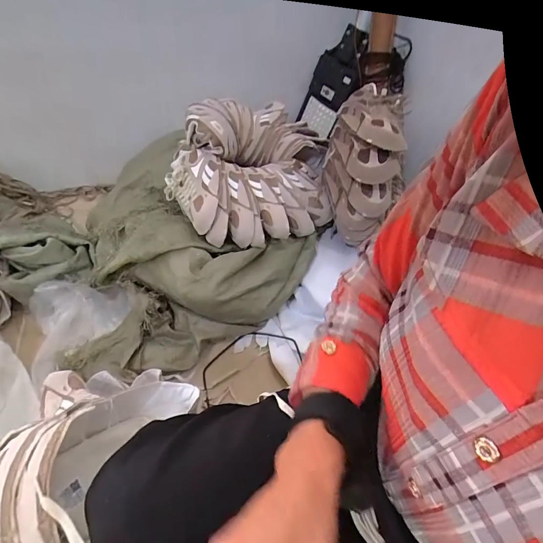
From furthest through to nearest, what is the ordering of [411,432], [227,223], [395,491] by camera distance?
[227,223], [395,491], [411,432]

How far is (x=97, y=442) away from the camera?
0.41 metres

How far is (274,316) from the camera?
93.0 centimetres

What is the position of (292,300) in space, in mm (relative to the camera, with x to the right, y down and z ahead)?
(56, 76, 949)

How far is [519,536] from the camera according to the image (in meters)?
0.18

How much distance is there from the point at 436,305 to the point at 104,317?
848 mm

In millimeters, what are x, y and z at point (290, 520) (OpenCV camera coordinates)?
(11, 151, 215)

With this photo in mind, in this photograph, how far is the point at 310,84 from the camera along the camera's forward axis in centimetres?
133.1

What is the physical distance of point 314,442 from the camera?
0.25m

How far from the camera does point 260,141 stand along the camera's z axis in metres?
0.99

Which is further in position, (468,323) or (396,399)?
(396,399)

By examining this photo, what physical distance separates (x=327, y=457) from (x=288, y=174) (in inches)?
32.38

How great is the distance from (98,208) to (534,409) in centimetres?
113.3

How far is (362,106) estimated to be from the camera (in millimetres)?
815

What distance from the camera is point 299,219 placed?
906 millimetres

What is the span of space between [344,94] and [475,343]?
4.504 ft

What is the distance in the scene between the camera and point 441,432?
0.21 m

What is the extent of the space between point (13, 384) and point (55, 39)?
718 mm

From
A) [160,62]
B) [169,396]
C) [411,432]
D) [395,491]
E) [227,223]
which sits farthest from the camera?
[227,223]

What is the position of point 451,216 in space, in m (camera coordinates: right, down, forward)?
(0.106, -0.032, 0.208)

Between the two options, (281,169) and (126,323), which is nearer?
(126,323)

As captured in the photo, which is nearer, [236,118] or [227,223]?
[227,223]
